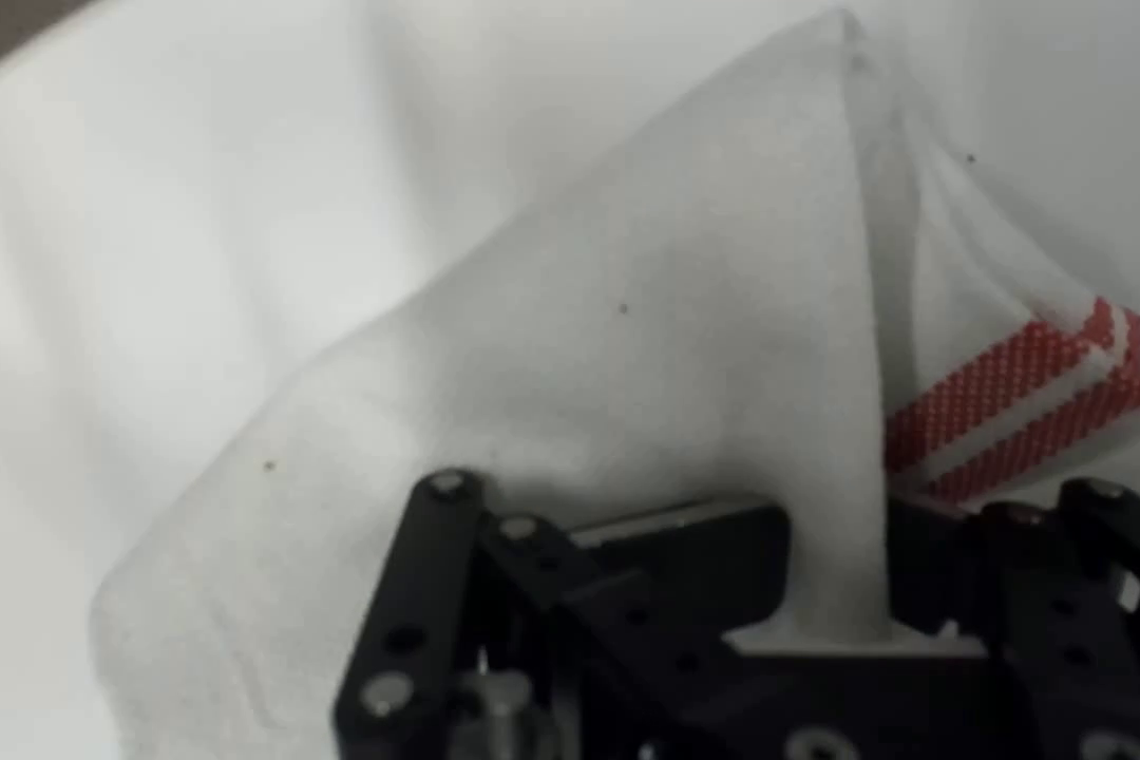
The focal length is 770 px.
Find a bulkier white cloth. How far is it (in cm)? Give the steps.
Pixel: (770, 315)
Edges: (125, 560), (1052, 262)
Size in pixels = sqrt((1052 - 125)^2 + (560 - 262)^2) = 974 px
True size: about 19.0 cm
Depth = focal length * true size / size in pixels = 770 * 19.0 / 974 = 15.0 cm
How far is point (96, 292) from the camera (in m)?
0.15
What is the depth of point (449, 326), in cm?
14.3
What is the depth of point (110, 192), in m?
0.14
